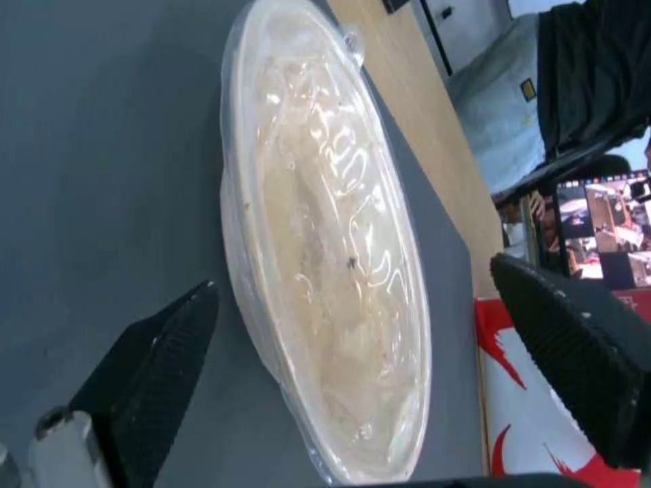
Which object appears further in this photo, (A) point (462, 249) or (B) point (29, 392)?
(A) point (462, 249)

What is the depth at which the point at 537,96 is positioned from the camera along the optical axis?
976 mm

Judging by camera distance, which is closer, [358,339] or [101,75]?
[101,75]

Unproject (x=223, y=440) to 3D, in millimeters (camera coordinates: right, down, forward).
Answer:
(-53, 72, 167)

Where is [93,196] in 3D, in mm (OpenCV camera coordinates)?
(-98, -17, 138)

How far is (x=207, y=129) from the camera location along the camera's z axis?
0.620 feet

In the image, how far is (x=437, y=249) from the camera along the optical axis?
0.446 meters

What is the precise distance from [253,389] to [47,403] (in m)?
0.091

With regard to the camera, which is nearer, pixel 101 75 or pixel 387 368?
pixel 101 75

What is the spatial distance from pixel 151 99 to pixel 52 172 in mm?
54

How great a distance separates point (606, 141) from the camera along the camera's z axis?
1.019m

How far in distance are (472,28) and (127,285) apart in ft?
8.614

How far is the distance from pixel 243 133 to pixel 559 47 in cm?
113.6

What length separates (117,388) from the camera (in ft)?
0.235

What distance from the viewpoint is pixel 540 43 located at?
0.959 m

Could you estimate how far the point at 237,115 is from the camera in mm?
128

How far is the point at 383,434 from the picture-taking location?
19.4 cm

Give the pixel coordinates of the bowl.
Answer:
[325, 270]
